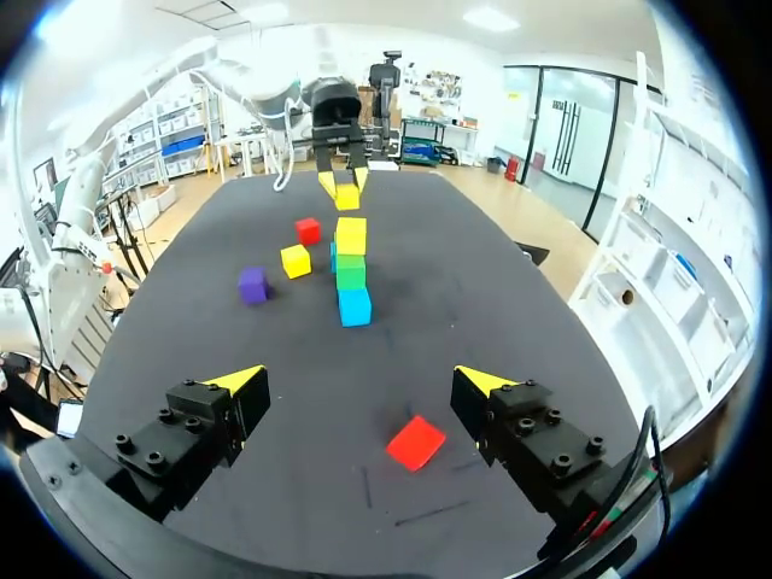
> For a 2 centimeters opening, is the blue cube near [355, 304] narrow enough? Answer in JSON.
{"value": false}
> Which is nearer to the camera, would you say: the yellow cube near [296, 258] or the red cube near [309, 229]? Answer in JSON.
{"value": "yellow cube"}
